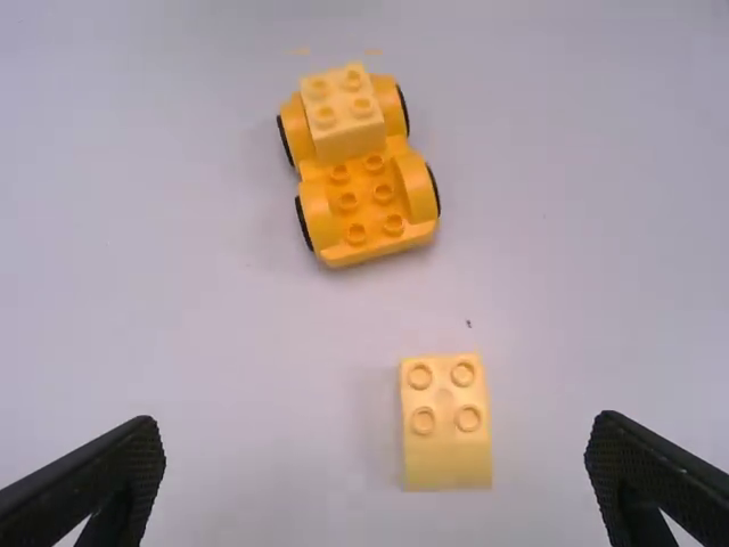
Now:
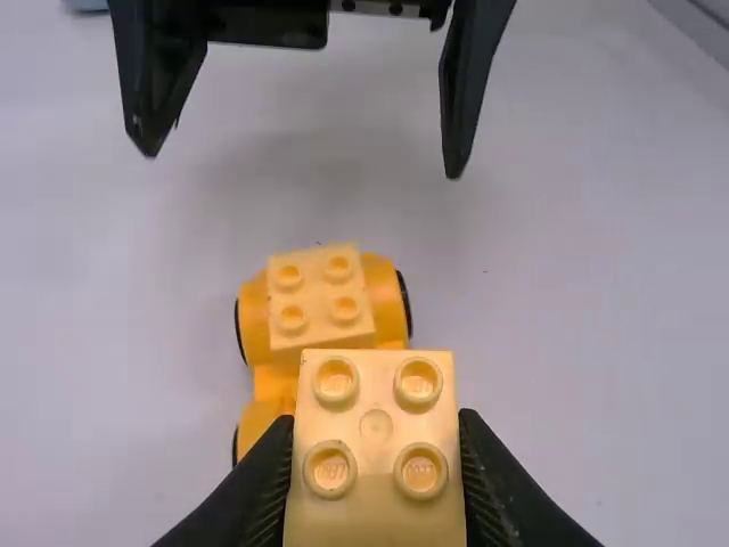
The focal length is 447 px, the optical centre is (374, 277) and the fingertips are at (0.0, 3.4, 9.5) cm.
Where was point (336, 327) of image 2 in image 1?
[356, 119]
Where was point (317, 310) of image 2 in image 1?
[342, 109]
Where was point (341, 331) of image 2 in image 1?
[360, 121]
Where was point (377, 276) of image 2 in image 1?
[382, 88]
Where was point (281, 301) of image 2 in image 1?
[315, 105]
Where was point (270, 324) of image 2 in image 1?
[310, 123]
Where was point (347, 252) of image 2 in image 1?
[358, 67]
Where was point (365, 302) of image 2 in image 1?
[374, 102]
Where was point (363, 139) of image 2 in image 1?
out of view
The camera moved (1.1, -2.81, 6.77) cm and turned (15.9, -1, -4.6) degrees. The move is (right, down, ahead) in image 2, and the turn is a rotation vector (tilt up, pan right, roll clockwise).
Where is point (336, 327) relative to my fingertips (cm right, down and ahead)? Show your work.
Match in image 1: (356, 119)
Lens distortion: small
With the camera's turn undone = (356, 119) rotated by (-15.9, 1, 4.6) degrees = (372, 248)
Disparity in y = 248 - 327 = -79 px
Pixels from centre = 248 - 277 = -29 px
Depth = (focal length * move down - pixels from centre * move ahead) / disparity = (447 * (-2.81) - (-29) * 6.77) / (-79) = (-1256.07 - (-196.33)) / (-79) = -1059.74 / (-79) = 13.4 cm
Right of the camera = (x - centre x) * depth / focal length = (336 - 374) * 13.4 / 447 = -1.1 cm
Down from the camera = (y - centre y) * depth / focal length = (327 - 277) * 13.4 / 447 = 1.5 cm
From the fingertips = (right, down, depth) - fingertips = (-1.1, 1.5, 13.4) - (0.0, 3.4, 9.5) = (-1.1, -1.9, 3.9) cm
If I closed now, would that point be between the fingertips? no
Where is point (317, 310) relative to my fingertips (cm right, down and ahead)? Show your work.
Match in image 1: (342, 109)
Lens distortion: small
With the camera's turn undone = (342, 109) rotated by (-15.9, 1, 4.6) degrees = (360, 239)
Disparity in y = 239 - 310 = -71 px
Pixels from centre = 239 - 277 = -38 px
Depth = (focal length * move down - pixels from centre * move ahead) / disparity = (447 * (-2.81) - (-38) * 6.77) / (-71) = (-1256.07 - (-257.26)) / (-71) = -998.81 / (-71) = 14.1 cm
Right of the camera = (x - centre x) * depth / focal length = (317 - 374) * 14.1 / 447 = -1.8 cm
Down from the camera = (y - centre y) * depth / focal length = (310 - 277) * 14.1 / 447 = 1.0 cm
From the fingertips = (right, down, depth) - fingertips = (-1.8, 1.0, 14.1) - (0.0, 3.4, 9.5) = (-1.8, -2.4, 4.6) cm
If I closed now, would that point be between the fingertips? no
